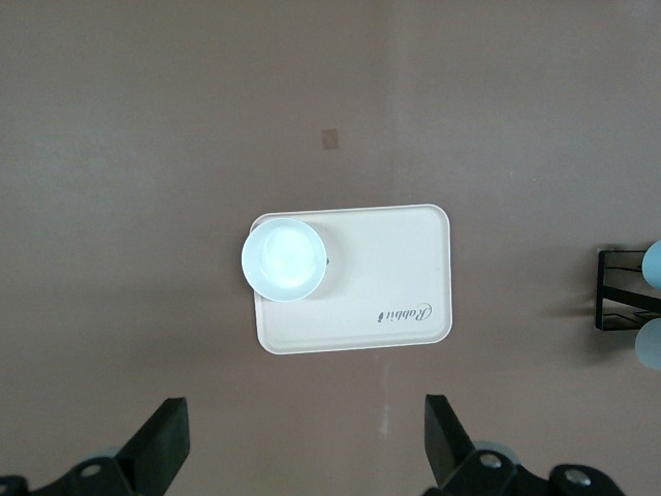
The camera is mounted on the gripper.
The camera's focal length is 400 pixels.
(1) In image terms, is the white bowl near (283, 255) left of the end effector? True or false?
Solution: True
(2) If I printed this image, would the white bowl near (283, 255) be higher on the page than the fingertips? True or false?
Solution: True
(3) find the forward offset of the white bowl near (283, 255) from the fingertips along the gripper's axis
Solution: 17.3 in
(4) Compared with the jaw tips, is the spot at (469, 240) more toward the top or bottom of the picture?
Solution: Top
